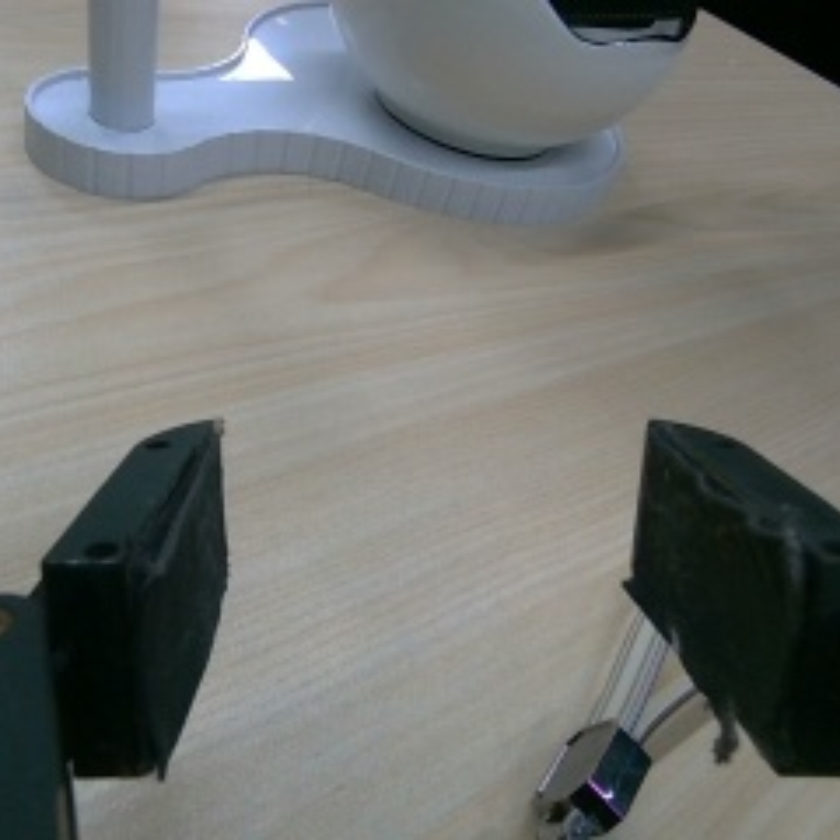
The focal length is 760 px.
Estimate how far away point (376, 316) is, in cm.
22.4
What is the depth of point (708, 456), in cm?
8.9
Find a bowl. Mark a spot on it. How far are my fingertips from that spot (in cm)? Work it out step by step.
Where the fingertips would meet: pixel (435, 470), depth ~ 11.4 cm
Bowl: pixel (505, 54), depth ~ 23.5 cm
Forward = object depth - fingertip depth = 23.5 - 11.4 = 12.1 cm
Right of the fingertips ~ 3.2 cm
Down from the fingertips ~ -12.1 cm
Total distance = sqrt(forward**2 + right**2 + down**2) = sqrt(12.1**2 + 3.2**2 + (-12.1)**2) = 17.4 cm
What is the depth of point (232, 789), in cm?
12.4
